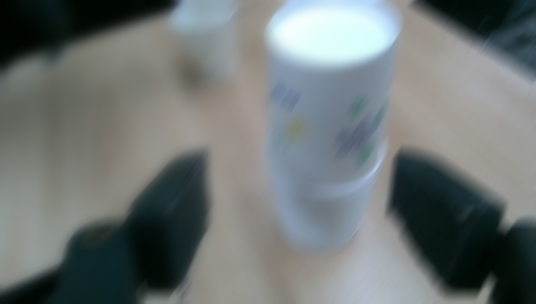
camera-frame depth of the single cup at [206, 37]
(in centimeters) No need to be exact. 32 cm.
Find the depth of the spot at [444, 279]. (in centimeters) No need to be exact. 7 cm.
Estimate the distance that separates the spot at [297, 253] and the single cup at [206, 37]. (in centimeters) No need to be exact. roughly 24 cm
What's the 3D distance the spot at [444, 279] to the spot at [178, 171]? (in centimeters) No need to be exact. Around 8 cm, point to point.
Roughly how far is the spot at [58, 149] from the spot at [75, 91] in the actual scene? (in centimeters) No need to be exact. roughly 10 cm
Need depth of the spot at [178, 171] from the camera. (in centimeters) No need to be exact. Its depth is about 8 cm.
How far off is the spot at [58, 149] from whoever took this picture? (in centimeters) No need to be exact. Around 35 cm.
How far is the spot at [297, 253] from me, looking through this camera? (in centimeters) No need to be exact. Maybe 25 cm.
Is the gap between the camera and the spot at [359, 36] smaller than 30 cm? yes
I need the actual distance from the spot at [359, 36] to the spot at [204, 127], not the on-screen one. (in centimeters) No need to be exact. Just about 24 cm.
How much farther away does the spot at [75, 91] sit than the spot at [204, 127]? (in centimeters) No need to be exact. Close to 6 cm.
